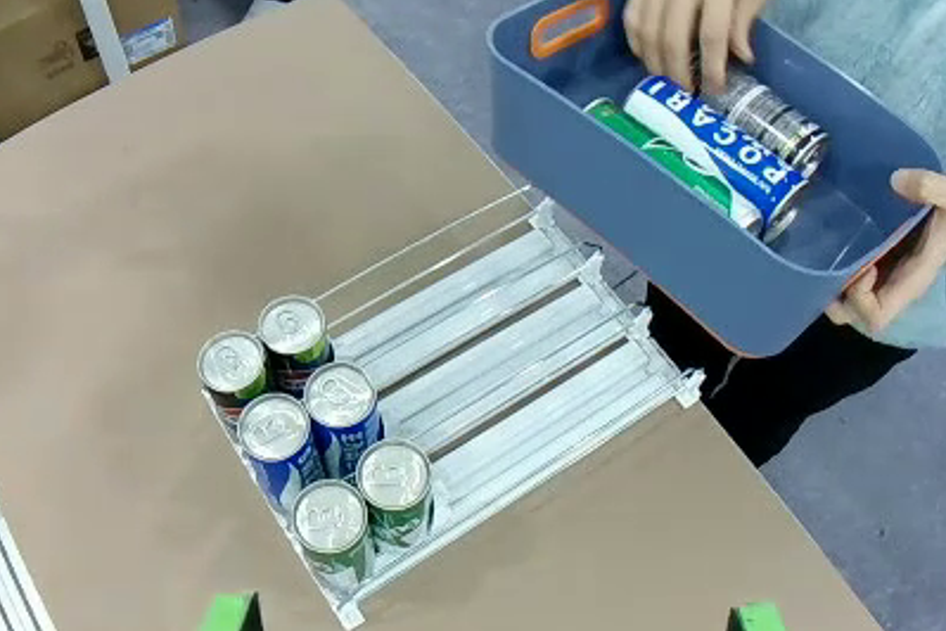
> Which is horizontally closer to the image's left edge, the green can at (394, 477) or the orange handle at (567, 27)?
[A] the green can
[B] the orange handle
A
> If the robot visits the orange handle first and then the blue-and-white can at (273, 425), which way does it travel between them, left or right?
[A] right
[B] left
B
